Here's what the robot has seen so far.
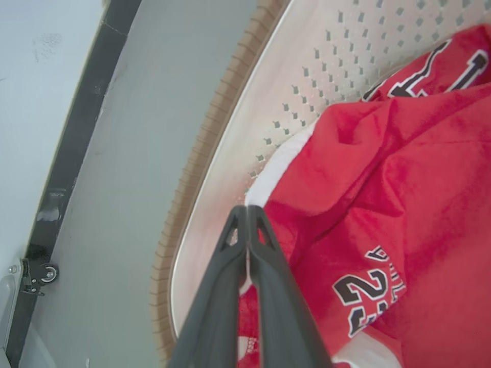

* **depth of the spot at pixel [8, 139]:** 15.5 inches.
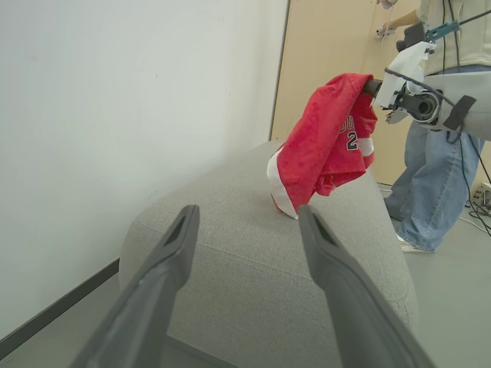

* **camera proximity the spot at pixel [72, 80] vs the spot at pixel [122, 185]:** The spot at pixel [72, 80].
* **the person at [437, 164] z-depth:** 33.4 inches.
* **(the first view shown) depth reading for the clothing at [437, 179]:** 5.8 inches.
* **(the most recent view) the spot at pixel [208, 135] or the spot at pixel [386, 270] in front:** The spot at pixel [386, 270].
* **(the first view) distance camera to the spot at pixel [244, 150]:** 6.1 inches.
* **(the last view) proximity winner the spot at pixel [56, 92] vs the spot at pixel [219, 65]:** The spot at pixel [56, 92].
